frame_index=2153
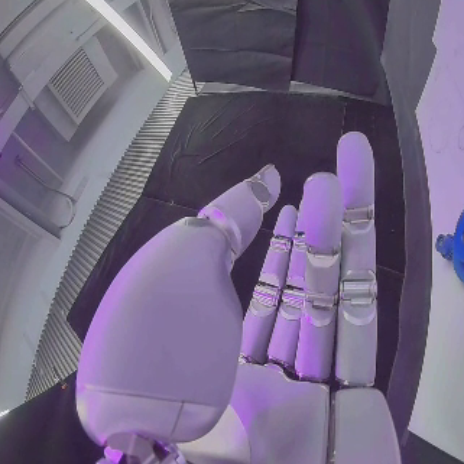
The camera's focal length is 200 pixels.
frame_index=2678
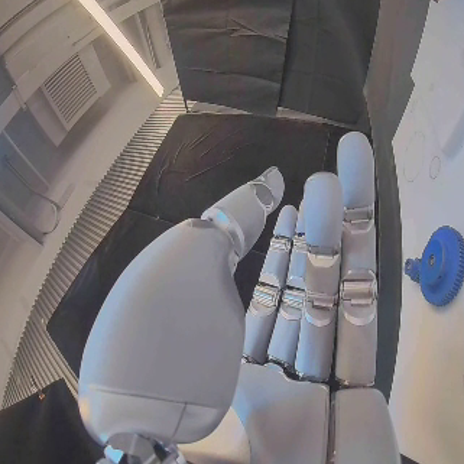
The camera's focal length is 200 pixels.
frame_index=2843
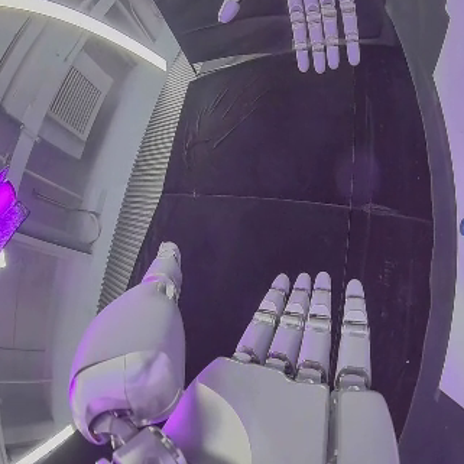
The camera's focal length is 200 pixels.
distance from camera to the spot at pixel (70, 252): 1.47 metres
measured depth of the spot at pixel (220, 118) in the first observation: 1.26 metres
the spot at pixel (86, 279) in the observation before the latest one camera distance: 0.91 metres
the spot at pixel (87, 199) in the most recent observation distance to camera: 1.67 metres
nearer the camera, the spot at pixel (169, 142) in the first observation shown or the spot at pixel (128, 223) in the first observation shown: the spot at pixel (128, 223) in the first observation shown
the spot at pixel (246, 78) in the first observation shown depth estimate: 1.24 metres
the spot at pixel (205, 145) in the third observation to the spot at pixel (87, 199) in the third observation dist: 1.39 metres
